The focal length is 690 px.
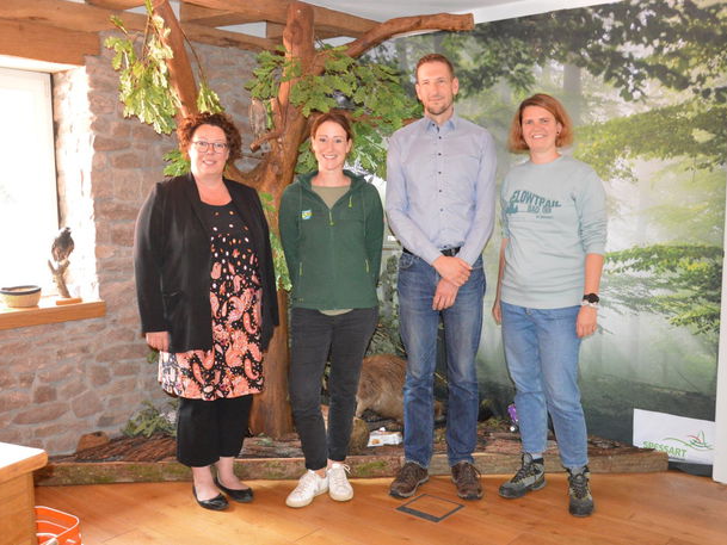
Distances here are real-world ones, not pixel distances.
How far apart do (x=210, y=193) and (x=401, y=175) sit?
0.81 m

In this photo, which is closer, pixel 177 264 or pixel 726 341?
pixel 177 264

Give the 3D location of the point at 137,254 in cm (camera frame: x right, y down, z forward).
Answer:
(-89, -7, 273)

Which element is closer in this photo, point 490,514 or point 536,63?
point 490,514

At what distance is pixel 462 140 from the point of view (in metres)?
2.89

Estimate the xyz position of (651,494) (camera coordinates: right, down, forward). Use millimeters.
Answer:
(1354, 1045, 3219)

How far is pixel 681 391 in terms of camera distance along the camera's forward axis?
3673mm

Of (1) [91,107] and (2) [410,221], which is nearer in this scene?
(2) [410,221]

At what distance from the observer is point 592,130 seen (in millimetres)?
3868

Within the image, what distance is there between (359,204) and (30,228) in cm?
209

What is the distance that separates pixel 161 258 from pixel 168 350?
37cm

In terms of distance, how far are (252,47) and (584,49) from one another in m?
2.06

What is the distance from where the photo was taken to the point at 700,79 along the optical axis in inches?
137

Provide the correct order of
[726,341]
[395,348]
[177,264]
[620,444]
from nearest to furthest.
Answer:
1. [177,264]
2. [726,341]
3. [620,444]
4. [395,348]

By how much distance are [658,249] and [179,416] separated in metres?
2.59

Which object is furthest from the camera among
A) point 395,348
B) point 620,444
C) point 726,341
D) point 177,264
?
point 395,348

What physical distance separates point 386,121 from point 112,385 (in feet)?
7.11

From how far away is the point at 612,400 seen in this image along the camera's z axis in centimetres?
393

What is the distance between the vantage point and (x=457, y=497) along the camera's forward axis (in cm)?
310

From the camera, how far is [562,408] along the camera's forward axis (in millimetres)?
2870

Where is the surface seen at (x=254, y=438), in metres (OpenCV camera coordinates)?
(-0.60, 0.91, 3.80)

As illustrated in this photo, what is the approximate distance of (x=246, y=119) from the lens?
182 inches

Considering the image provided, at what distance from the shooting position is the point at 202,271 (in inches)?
108
